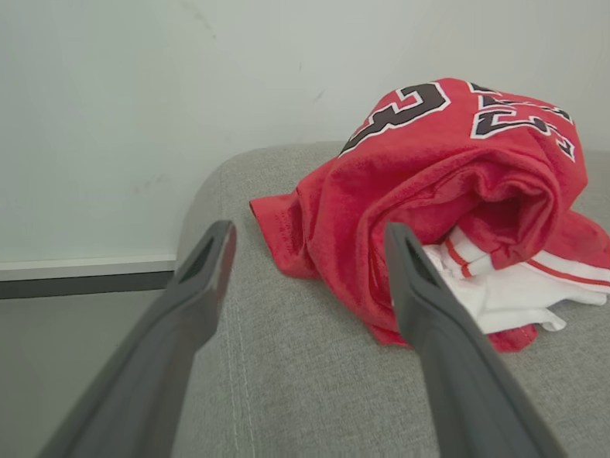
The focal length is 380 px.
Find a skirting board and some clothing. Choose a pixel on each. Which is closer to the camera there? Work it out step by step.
Skirting board: at (118, 265), depth: about 57.0 cm
Clothing: at (461, 156), depth: about 16.6 cm
Comparison: 16.6 < 57.0
Closer to the camera: clothing
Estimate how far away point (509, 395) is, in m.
0.060
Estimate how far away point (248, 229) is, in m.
0.276
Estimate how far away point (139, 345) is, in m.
0.070
